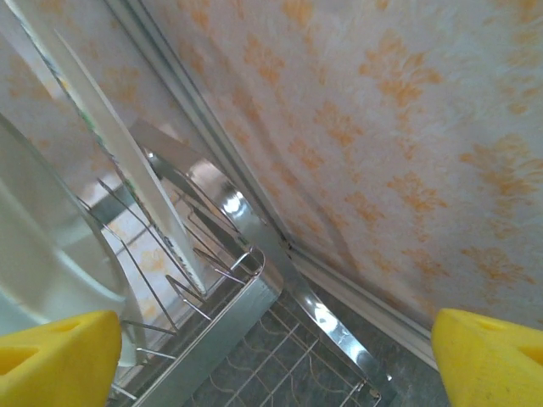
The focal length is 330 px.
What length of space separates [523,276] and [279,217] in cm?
44.7

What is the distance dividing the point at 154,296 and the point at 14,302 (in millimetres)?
477

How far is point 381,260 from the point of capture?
0.47m

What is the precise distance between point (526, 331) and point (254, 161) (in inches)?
18.97

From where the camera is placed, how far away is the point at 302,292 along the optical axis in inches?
12.42

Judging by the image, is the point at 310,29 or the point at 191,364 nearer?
the point at 191,364

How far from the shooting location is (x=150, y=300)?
591 mm

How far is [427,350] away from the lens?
18.50 inches

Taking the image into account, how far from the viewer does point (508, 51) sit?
160mm

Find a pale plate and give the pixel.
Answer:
(59,263)

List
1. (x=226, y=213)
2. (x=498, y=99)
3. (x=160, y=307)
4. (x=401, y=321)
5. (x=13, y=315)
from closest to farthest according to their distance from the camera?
(x=13, y=315), (x=498, y=99), (x=226, y=213), (x=401, y=321), (x=160, y=307)

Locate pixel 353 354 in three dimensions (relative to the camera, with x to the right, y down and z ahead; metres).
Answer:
(0.083, 0.163, 0.348)

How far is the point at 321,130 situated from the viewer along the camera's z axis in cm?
33.2

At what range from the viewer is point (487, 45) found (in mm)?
164

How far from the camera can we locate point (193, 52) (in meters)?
0.40

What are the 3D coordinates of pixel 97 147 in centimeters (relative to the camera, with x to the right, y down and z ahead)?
(-24.1, -7.3, 44.7)

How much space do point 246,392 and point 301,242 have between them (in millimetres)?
308

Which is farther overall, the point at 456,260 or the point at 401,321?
the point at 401,321
